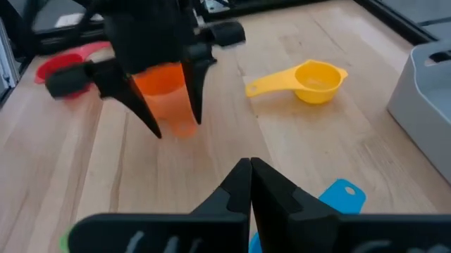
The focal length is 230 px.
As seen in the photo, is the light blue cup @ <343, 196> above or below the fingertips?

below

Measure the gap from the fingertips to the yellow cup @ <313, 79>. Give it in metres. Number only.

0.277

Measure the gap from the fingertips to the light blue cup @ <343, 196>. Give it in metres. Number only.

0.146

